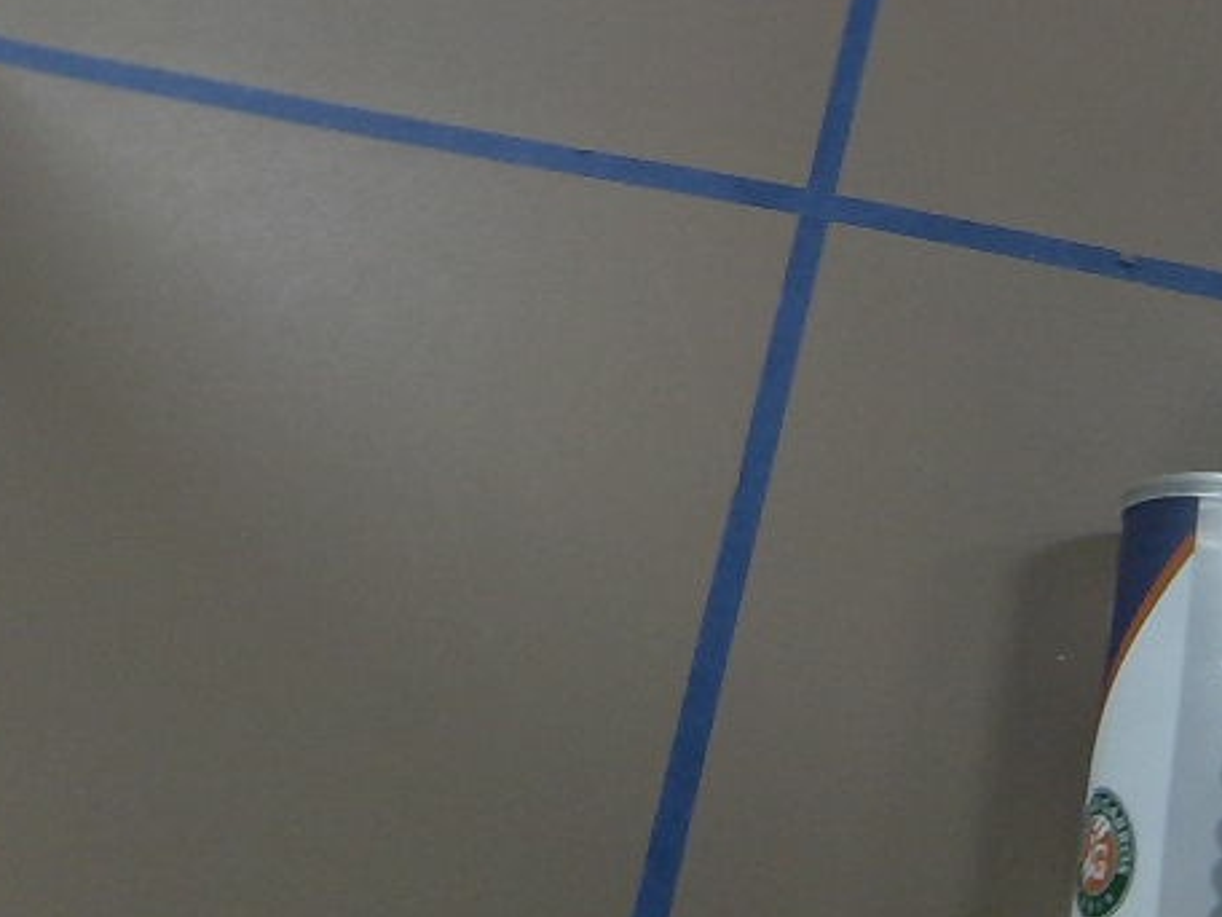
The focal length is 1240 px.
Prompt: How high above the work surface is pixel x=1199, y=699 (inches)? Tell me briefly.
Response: It's 2.4in up.

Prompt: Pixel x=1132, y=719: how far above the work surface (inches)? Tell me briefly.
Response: Its height is 2.0in.

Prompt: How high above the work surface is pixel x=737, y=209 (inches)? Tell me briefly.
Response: It's 0.0in up.

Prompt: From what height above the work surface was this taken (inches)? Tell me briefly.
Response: The camera is at 14.9in.

